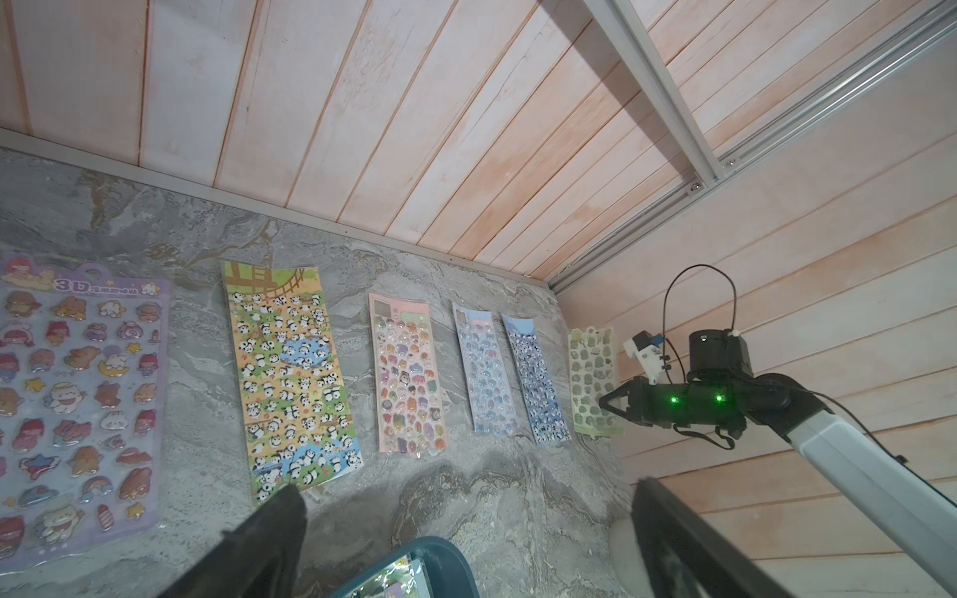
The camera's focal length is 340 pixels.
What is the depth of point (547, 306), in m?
0.736
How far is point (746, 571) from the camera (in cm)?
6.3
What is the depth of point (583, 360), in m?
0.653
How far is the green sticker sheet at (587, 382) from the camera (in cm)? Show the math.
Physical size ≈ 8.3 cm
Opposite edges: (571, 384), (615, 379)
Apparent size = √((615 − 571)² + (384 − 379)²) = 44 px
Depth = focal length × physical size ÷ apparent size = 340 × 8.3 ÷ 44 = 64.1 cm
